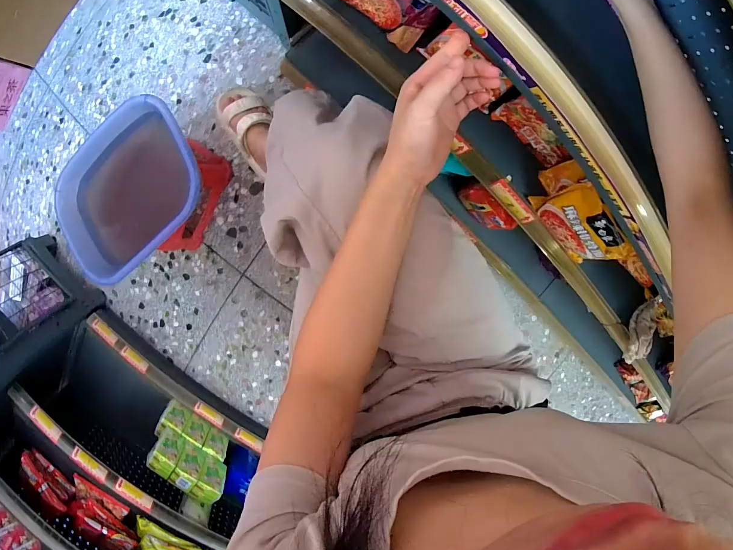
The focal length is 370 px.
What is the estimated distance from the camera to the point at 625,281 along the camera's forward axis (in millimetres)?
606

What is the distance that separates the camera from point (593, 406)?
1.288 meters

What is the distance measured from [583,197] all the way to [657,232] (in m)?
0.184

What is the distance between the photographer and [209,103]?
34.29 inches

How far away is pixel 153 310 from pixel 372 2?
1001mm

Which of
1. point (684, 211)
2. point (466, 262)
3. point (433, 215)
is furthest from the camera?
point (466, 262)

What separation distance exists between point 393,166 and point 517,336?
311 millimetres

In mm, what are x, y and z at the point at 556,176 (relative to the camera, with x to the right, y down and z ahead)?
(315, -169, 544)

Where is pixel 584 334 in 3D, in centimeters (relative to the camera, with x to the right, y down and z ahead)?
(67.0, 18.7, 98.5)

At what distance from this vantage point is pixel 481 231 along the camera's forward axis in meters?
0.844

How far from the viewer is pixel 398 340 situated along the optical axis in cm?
40.5

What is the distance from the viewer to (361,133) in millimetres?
354

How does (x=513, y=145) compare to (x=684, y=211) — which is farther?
(x=513, y=145)

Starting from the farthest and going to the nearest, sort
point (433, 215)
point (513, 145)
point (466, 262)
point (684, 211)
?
point (513, 145) > point (466, 262) > point (433, 215) > point (684, 211)

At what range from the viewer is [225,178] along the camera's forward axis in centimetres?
90.9

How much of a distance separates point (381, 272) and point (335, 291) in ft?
0.152

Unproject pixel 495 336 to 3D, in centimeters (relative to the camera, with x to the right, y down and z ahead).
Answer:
(16.6, 8.1, 45.1)

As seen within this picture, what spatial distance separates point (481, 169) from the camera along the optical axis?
56.5 cm

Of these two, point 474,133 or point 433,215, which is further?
point 474,133

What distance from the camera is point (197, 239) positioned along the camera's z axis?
3.086 ft

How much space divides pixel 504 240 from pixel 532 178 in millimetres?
314

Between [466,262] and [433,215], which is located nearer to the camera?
[433,215]

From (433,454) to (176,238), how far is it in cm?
93.8
